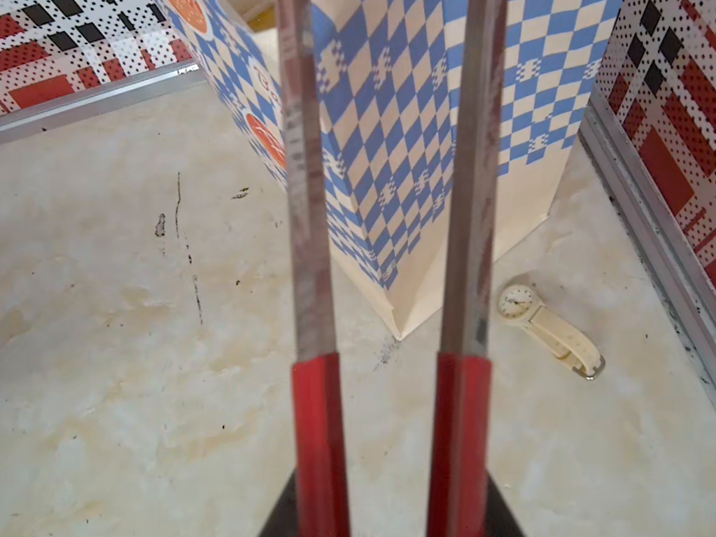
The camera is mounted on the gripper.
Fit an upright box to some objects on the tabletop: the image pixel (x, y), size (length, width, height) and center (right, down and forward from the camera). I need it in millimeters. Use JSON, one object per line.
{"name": "white object", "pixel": [518, 305], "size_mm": [77, 25, 33], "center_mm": [132, 37, 324]}

